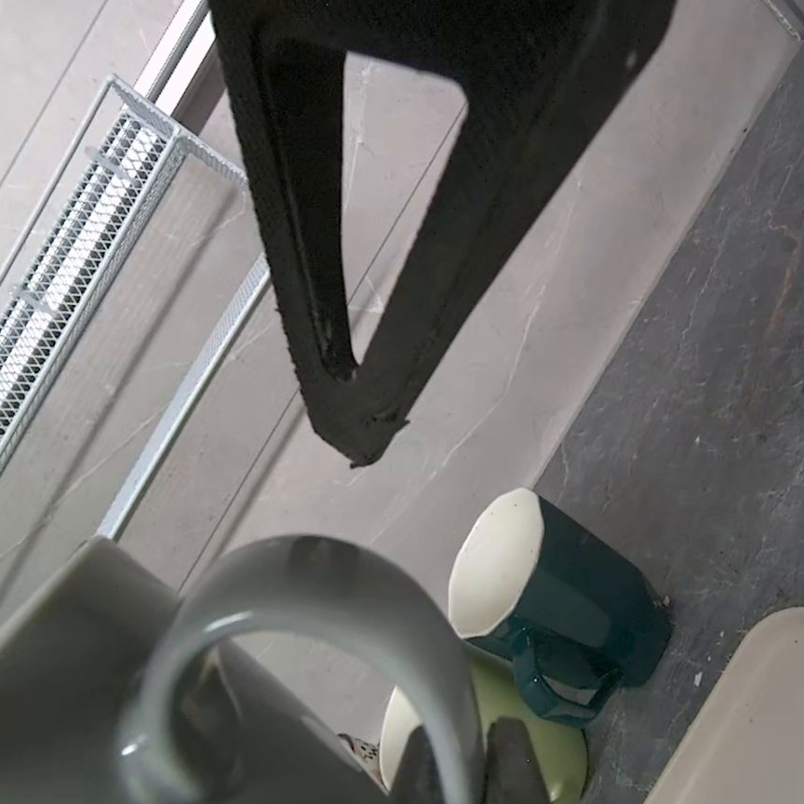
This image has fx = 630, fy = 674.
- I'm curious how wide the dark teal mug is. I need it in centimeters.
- 8.3 cm
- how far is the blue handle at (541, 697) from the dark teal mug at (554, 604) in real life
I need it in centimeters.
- 4.3 cm
